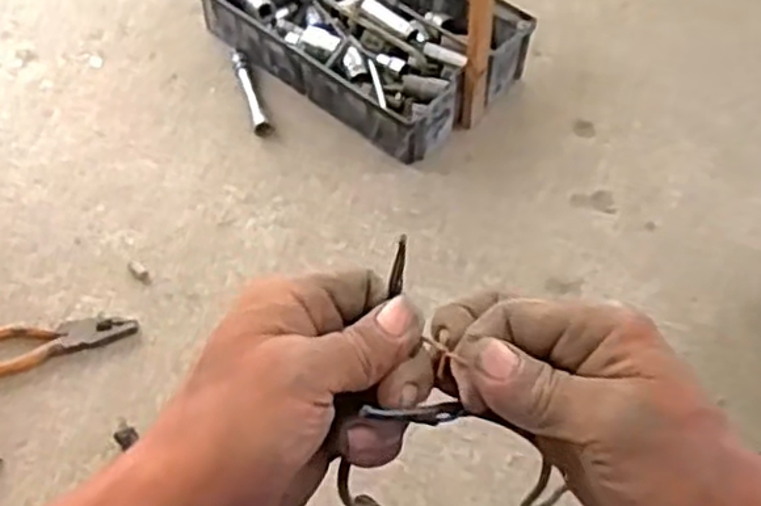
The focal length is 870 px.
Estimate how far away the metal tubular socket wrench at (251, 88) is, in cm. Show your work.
Edge pixels: (233, 50), (265, 136)
Real size across the line of sight ≈ 10.9 cm
Apparent size = √((265 - 233)² + (136 - 50)²) = 92 px
Depth = focal length · real size / apparent size = 870 · 10.9 / 92 = 103.1 cm
